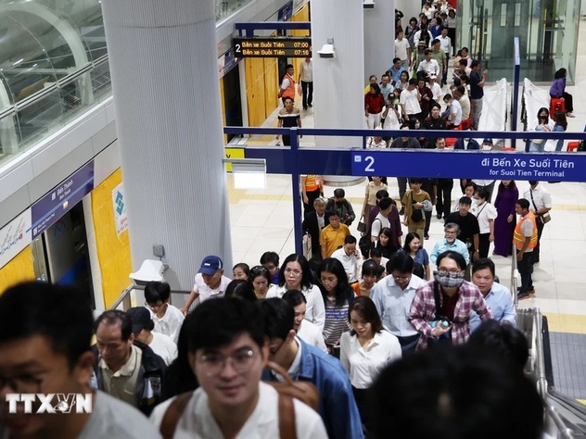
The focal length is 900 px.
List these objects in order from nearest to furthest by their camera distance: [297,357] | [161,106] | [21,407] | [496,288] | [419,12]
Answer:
1. [21,407]
2. [297,357]
3. [496,288]
4. [161,106]
5. [419,12]

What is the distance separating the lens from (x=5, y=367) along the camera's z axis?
2261 millimetres

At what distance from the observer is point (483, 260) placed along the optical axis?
7.10 meters

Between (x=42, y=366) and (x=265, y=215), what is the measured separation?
1347 centimetres

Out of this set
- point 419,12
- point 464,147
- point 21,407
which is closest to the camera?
point 21,407

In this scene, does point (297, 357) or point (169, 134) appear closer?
point (297, 357)

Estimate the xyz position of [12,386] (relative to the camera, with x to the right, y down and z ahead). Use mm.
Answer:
(-710, 424, 2275)

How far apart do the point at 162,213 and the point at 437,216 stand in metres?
6.81

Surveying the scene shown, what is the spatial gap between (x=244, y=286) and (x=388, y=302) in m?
1.33

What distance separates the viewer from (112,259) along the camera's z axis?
1239cm

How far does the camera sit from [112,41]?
28.1ft

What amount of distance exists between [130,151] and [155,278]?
1.29 meters

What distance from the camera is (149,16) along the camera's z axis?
8332mm

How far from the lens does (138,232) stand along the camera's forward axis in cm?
927

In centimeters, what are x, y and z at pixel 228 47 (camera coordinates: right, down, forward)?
(-128, -342, 1790)

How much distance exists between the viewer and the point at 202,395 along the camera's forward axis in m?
2.73

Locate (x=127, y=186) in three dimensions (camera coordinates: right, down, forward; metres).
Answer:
(-1.68, -0.33, 9.15)

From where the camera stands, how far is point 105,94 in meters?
12.3

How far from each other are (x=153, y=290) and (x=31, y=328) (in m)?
5.09

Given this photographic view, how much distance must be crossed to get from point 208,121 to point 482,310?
3626mm

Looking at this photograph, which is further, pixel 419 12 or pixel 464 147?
pixel 419 12

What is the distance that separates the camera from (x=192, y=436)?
8.73ft

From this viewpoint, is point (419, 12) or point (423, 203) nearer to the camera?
point (423, 203)
